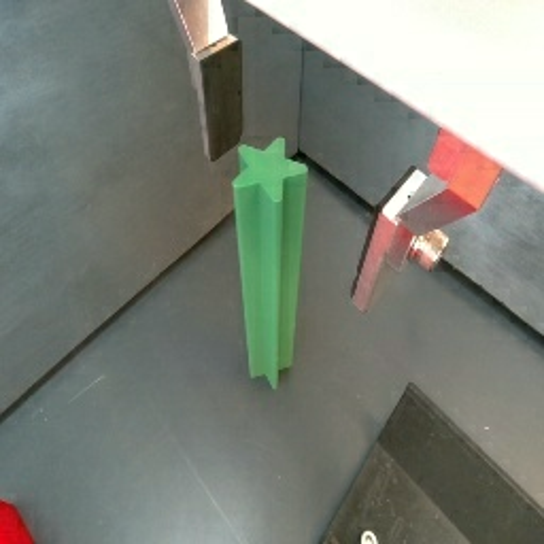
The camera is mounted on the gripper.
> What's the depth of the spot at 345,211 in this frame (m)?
~0.354 m
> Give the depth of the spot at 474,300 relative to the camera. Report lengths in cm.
~30.0 cm
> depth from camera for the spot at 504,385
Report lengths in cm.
~26.2 cm
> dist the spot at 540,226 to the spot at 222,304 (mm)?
~273 mm
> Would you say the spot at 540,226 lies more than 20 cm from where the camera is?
Yep
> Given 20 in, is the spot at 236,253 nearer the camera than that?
Yep
